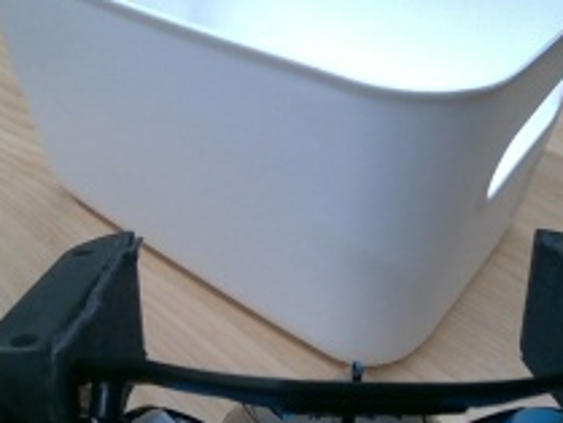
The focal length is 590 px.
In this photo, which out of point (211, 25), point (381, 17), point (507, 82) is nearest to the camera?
point (507, 82)

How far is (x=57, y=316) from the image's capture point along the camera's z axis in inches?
2.79

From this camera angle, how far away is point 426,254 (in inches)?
8.13

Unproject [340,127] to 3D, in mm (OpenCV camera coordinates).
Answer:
(18, -25, 179)

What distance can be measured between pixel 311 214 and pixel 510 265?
0.15m

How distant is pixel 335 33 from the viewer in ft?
1.22

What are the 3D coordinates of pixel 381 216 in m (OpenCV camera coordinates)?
(0.033, 0.002, 0.195)

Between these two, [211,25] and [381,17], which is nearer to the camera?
[381,17]

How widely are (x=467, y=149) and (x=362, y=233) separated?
48mm

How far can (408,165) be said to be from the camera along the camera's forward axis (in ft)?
0.58

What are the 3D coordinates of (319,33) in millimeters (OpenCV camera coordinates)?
(24, -114, 378)

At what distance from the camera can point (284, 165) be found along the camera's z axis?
0.669 feet

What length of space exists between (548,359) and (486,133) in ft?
0.30

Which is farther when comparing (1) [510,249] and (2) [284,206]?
(1) [510,249]

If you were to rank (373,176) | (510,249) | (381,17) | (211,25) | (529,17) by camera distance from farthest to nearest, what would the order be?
(211,25), (381,17), (510,249), (529,17), (373,176)

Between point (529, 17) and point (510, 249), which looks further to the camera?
point (510, 249)

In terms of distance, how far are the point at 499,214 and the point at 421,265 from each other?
0.08 m

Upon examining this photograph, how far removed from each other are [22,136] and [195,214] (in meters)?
0.21

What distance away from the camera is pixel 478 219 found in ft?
0.74

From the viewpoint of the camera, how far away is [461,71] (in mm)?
330

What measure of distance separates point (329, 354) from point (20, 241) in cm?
18.6

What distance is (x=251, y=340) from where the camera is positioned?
277 mm

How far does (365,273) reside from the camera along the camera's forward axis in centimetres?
21.8
